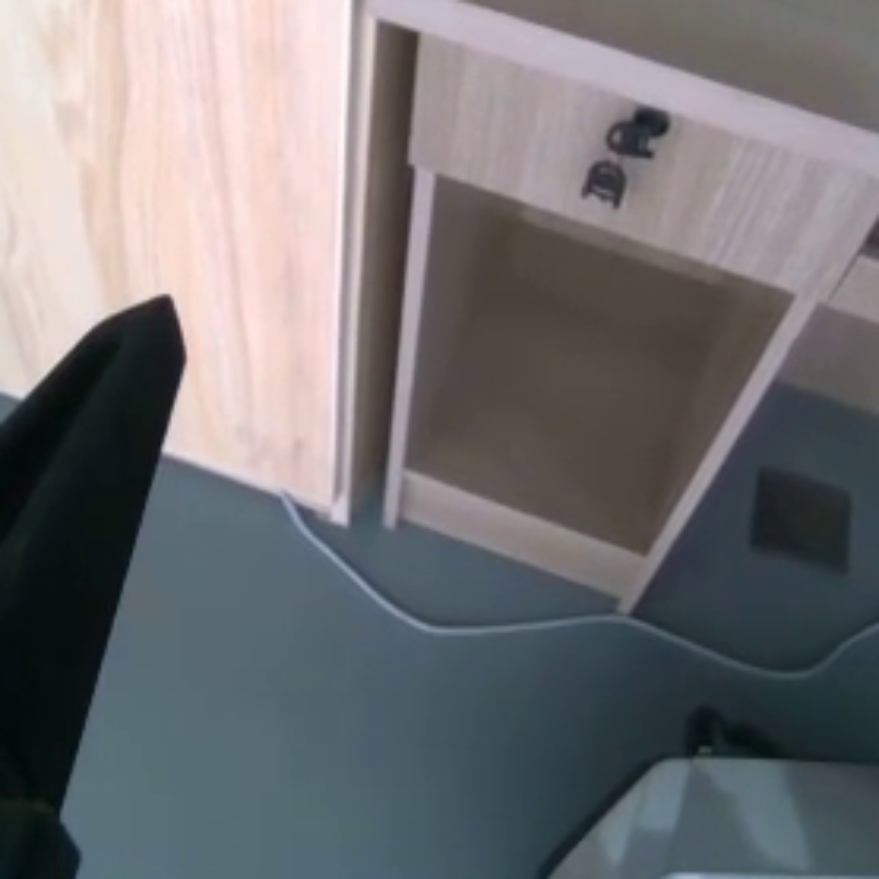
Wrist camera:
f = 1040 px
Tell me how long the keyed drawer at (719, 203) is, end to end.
10.3 inches
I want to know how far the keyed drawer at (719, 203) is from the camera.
24.6 inches
